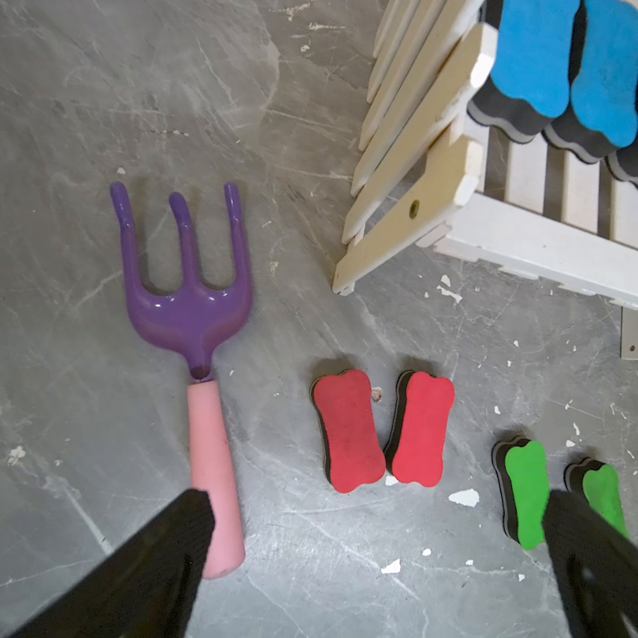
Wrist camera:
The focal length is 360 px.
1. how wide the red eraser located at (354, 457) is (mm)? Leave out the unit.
34
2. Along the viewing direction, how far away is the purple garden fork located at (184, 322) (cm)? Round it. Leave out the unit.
22
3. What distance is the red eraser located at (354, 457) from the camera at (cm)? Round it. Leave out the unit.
23
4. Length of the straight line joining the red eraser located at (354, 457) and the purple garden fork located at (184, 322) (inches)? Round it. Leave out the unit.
5
